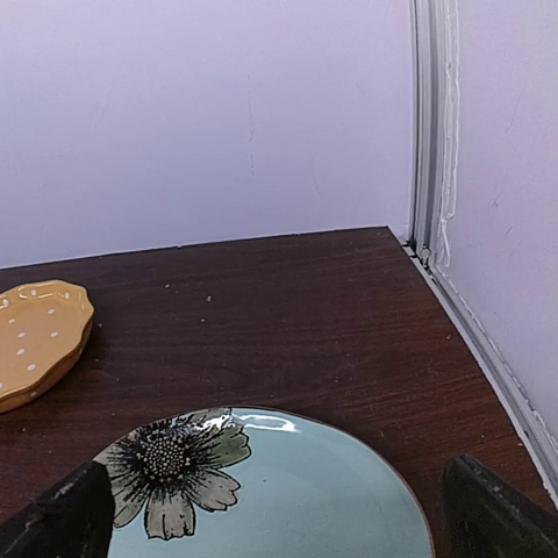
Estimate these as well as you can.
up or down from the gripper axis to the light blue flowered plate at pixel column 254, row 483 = down
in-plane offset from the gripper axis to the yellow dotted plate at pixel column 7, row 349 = 26cm left and 10cm down
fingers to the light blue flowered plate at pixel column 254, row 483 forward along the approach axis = 8cm
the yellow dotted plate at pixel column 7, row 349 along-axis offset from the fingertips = 20cm
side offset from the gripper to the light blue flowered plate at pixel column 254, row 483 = 1cm left
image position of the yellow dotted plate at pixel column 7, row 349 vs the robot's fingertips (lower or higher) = higher
